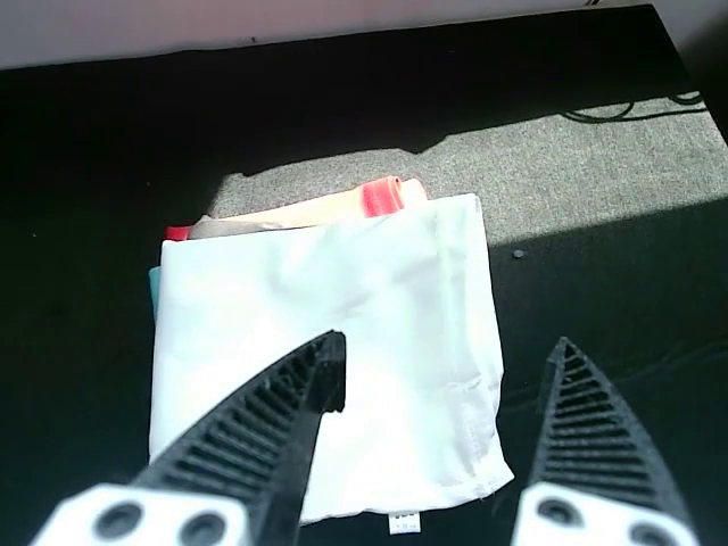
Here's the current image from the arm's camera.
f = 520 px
Let me know the depth of the surface at (380, 19). Use cm. A rough figure will do. Digits only. Answer: 40
How much distance separates the camera from the surface at (487, 225), in cm? A rough figure will do. Digits only. Answer: 36
Estimate the camera's range to the surface at (288, 270). Use cm. A rough figure will do. Digits only. Answer: 27
Say whether the surface at (578, 149) is located less than 20 cm from the camera that shot this. (yes/no) Answer: No.
If you measured from the camera, would the surface at (253, 362) or the surface at (629, 83) be closer? Answer: surface at (253, 362)
